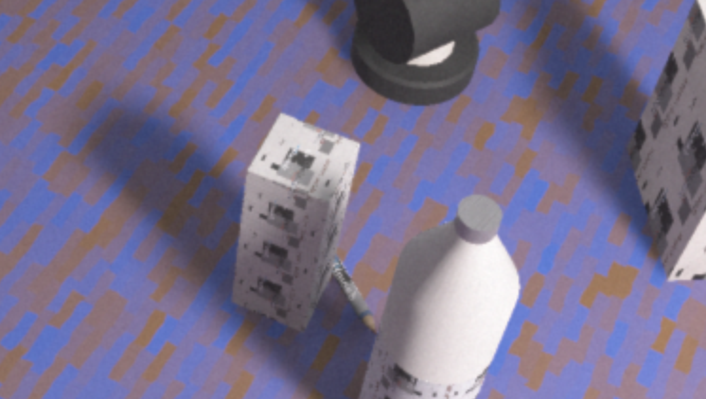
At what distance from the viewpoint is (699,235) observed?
1.250 metres

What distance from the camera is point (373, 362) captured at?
1081 mm

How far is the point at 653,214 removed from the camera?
52.51 inches

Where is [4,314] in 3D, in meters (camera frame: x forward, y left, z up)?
(1.188, 0.305, -0.102)

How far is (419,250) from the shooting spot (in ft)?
3.199

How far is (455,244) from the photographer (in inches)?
37.21

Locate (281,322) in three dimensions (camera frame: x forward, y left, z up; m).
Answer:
(1.221, 0.064, -0.109)

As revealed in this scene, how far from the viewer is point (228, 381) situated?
3.877 ft

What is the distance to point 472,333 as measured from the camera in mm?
974

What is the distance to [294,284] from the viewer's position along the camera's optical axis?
1.168m

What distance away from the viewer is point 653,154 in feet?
4.361

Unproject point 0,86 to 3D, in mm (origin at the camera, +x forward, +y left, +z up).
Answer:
(1339, 351, 112)
